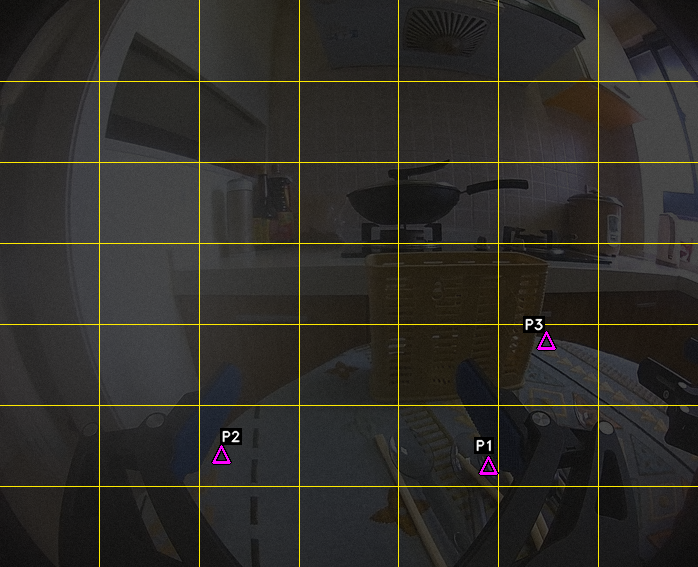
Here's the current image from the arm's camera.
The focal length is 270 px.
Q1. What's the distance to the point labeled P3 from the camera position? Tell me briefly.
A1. About 33.6 centimeters from the camera.

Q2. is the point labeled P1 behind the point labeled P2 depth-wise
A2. no

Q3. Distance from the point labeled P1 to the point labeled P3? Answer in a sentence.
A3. My estimate is 27.3 centimeters.

